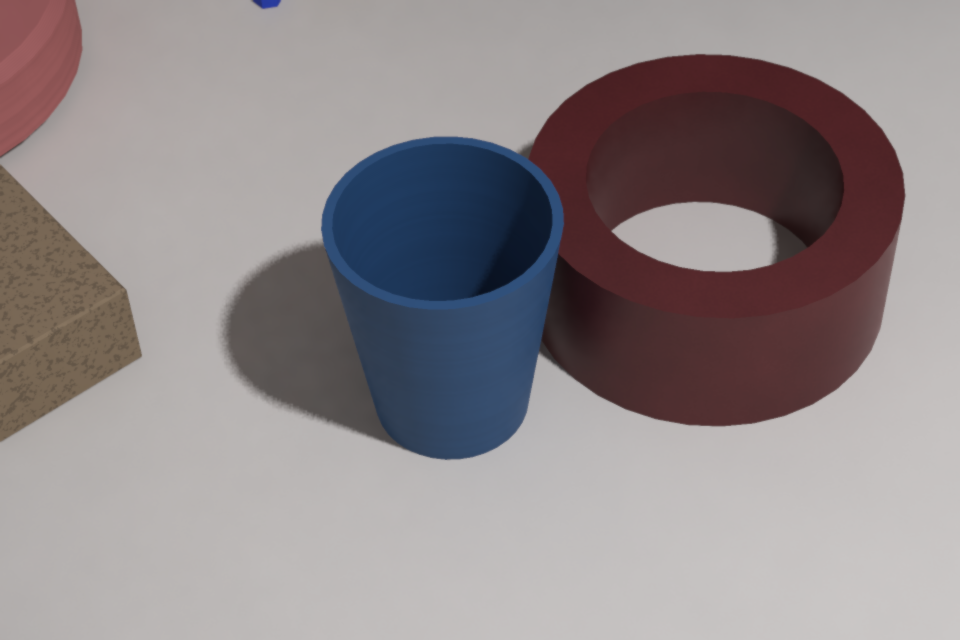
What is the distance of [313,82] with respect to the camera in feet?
2.24

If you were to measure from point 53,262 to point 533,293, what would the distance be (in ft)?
0.51

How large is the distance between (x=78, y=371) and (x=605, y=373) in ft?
0.52

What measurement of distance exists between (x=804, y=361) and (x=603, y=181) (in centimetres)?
9.0

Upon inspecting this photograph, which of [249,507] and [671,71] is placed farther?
[671,71]

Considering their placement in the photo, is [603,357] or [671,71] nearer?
[603,357]

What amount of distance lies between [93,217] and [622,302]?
0.19 metres

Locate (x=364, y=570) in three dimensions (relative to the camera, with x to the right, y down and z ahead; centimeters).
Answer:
(-3.2, 7.0, 54.5)

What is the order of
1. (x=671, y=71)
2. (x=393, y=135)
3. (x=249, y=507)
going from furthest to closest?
(x=393, y=135) > (x=671, y=71) > (x=249, y=507)

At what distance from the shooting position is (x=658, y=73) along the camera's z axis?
0.61 meters

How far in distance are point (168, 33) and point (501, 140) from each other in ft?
0.44

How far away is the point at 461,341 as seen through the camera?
519 mm

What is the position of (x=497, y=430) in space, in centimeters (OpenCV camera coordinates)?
(0.5, 3.2, 56.4)

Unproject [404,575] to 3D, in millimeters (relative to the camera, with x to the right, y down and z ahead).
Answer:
(-21, 71, 543)

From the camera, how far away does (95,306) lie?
1.875 feet

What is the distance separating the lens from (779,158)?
2.006 ft

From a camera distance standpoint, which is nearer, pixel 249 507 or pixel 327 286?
pixel 249 507

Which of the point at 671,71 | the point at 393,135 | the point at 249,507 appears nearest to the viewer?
the point at 249,507

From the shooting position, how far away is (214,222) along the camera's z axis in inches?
25.08

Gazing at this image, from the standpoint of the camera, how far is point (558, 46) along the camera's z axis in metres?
0.69

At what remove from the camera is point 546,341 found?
0.60 meters

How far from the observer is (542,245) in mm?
543

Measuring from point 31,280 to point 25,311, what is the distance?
1.2 cm
